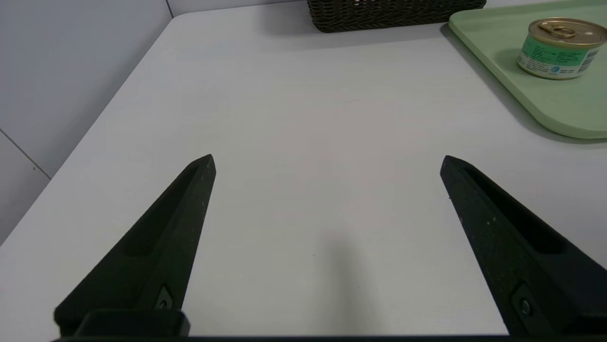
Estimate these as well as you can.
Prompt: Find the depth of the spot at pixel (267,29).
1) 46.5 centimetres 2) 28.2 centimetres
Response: 1)

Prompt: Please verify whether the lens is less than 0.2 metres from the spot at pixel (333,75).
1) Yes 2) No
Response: 2)

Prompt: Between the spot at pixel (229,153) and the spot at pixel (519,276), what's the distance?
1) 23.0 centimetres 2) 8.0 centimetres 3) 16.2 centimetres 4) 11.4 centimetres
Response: 1)

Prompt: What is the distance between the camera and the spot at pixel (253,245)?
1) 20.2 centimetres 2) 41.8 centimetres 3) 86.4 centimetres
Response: 1)

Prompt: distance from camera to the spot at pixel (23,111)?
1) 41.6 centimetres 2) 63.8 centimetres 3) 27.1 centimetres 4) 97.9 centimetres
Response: 3)

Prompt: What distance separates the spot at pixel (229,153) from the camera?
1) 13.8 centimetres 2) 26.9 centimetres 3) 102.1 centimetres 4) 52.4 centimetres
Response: 2)

